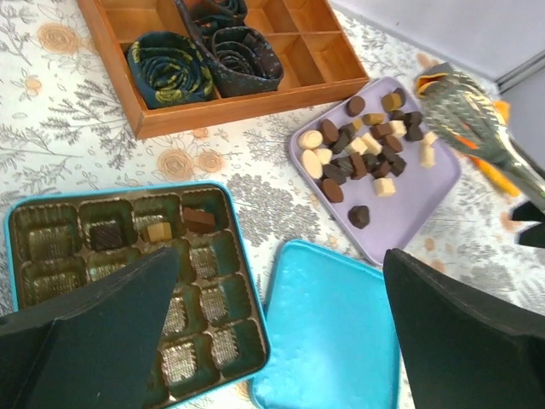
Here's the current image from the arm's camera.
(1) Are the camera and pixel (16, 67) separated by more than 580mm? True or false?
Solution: false
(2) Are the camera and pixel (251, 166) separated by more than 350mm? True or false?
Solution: true
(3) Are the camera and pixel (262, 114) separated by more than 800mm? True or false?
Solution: false
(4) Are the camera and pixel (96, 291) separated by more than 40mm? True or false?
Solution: true
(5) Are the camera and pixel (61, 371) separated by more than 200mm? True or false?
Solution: false
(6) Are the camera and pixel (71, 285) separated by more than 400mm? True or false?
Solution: false
